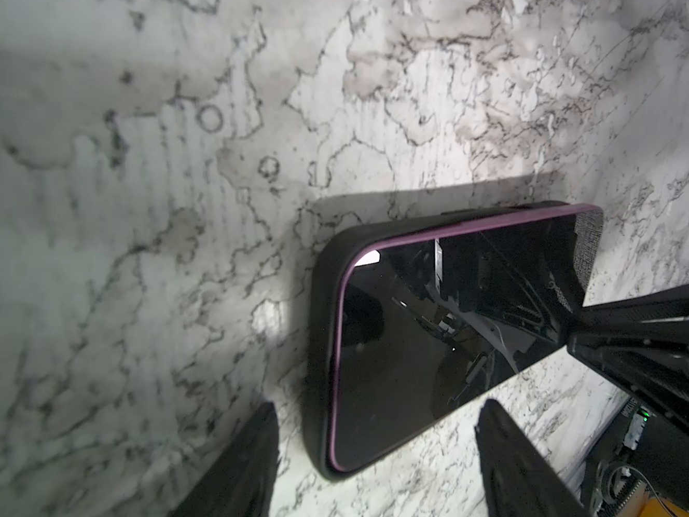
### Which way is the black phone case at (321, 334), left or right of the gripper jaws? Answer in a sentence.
Measured against the claw, the black phone case at (321, 334) lies left.

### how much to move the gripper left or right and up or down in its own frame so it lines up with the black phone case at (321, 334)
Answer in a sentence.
The alignment correction needed for the black phone case at (321, 334) in the gripper frame is 0.5 inches left and 0.8 inches up.

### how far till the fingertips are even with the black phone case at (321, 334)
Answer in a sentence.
The fingertips would come level with the black phone case at (321, 334) after a forward move of 0.4 inches.

